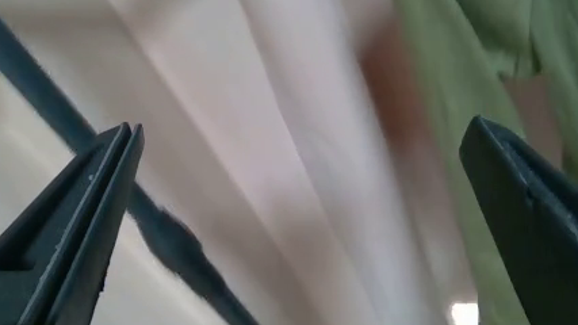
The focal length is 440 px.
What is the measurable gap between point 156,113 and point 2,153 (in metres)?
0.15

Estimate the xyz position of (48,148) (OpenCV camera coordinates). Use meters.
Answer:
(-0.225, -0.014, 0.394)

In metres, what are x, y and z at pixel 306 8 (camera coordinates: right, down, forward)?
(0.015, -0.145, 0.408)

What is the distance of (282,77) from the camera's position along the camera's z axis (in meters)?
0.46

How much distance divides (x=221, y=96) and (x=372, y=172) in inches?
7.83

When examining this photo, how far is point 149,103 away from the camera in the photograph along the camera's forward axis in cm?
44.5

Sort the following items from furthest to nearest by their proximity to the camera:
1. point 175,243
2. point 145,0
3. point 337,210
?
point 337,210 > point 145,0 > point 175,243

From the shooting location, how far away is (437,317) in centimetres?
79.4

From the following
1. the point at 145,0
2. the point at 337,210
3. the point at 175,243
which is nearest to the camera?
the point at 175,243

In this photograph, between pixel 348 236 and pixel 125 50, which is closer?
pixel 125 50

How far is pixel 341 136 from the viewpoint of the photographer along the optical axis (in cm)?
50.2

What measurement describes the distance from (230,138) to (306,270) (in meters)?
0.28

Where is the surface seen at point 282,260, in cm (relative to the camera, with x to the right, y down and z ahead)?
(-1.2, 14.7, 66.4)

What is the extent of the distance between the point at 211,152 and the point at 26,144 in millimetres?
198

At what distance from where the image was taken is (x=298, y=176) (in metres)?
0.57

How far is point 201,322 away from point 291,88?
1.189ft

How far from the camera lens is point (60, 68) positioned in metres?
0.36

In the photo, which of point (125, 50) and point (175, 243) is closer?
point (175, 243)

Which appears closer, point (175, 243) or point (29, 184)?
point (175, 243)

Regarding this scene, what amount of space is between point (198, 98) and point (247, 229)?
0.20 metres

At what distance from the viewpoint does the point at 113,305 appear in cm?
53.0

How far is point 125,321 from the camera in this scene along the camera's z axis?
0.55 meters

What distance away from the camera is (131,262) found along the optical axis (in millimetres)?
523
